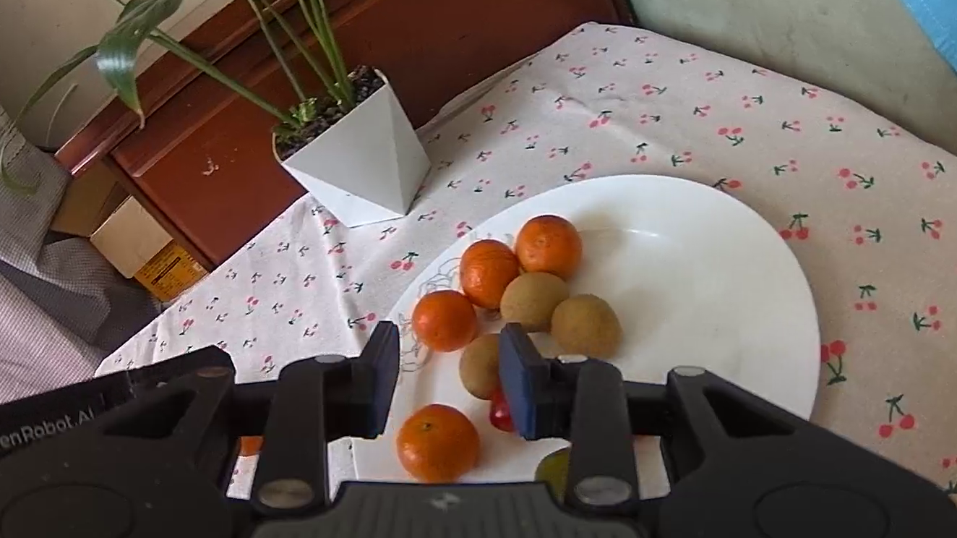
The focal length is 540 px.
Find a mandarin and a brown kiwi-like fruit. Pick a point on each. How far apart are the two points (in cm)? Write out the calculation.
Mandarin: pixel (444, 324), depth ≈ 24.0 cm
Brown kiwi-like fruit: pixel (529, 301), depth ≈ 22.4 cm
Difference across the image ≈ 3.8 cm
Depth difference = 24.0 - 22.4 = 1.6 cm
Straight-line distance = sqrt(difference across the image^2 + depth difference^2) = sqrt(3.8^2 + 1.6^2) = 4.1 cm
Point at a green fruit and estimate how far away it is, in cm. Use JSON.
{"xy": [553, 468], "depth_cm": 16.3}
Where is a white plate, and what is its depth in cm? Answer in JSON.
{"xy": [702, 282], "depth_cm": 20.7}
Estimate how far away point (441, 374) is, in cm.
24.8
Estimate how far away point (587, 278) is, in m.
0.245
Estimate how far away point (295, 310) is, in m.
0.356
